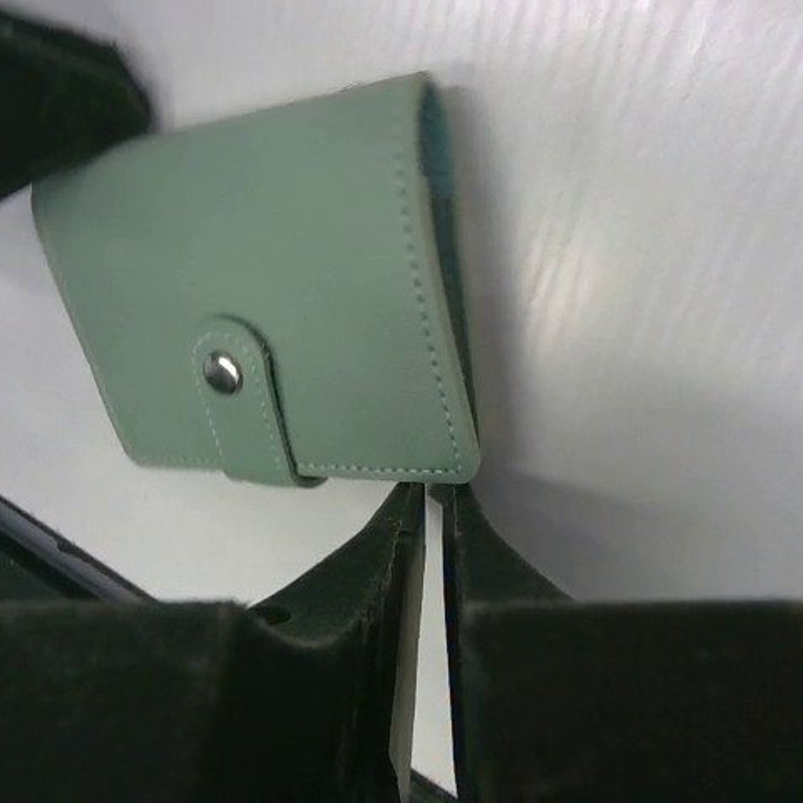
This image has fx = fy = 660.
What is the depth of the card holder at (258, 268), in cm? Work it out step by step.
True size ≈ 7.5 cm
Edges: (230, 120), (296, 483)
Size in pixels = √((296 − 230)² + (483 − 120)²) = 369 px
Distance from the camera = focal length × true size / size in pixels = 660 × 7.5 / 369 = 13.4 cm
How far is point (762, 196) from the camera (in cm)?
10.5
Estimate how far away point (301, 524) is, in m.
0.179
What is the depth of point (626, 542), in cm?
13.8
